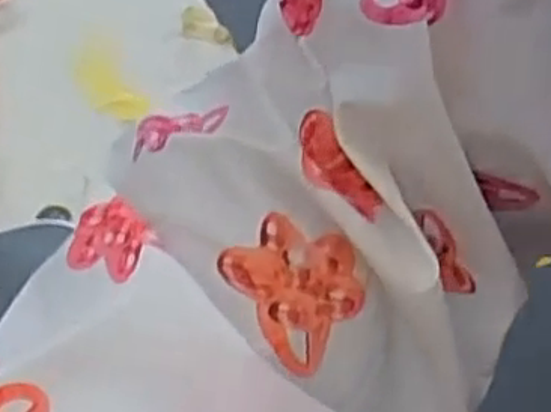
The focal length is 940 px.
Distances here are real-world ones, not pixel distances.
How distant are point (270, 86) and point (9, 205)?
0.400 feet

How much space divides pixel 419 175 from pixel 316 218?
2.8cm

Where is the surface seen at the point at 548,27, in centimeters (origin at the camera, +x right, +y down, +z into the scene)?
(5.6, -3.7, 19.7)

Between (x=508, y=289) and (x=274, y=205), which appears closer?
(x=274, y=205)

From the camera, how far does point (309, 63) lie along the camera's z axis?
238 millimetres

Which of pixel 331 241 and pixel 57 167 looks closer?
pixel 331 241

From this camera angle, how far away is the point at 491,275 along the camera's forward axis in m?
0.24

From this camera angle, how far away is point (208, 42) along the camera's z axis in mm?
373

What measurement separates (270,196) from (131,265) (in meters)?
0.04

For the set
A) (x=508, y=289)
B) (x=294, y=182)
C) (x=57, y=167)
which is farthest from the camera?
(x=57, y=167)

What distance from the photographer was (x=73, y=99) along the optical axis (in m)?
0.35

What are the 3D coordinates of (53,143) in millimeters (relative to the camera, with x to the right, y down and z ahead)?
(-80, -23, 334)

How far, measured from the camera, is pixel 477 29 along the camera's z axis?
20.4 cm

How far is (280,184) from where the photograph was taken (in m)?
0.21

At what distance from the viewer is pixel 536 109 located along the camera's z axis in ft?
0.67

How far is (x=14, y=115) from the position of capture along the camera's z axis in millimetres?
340

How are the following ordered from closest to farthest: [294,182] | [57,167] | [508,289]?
[294,182] → [508,289] → [57,167]

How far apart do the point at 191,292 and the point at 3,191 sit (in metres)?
0.14

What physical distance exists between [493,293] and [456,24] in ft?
0.24

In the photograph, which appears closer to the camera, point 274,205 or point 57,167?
point 274,205

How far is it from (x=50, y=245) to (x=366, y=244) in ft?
0.41

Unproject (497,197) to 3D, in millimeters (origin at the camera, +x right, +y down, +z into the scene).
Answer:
(55, -2, 237)

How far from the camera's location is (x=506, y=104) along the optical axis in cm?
20.7
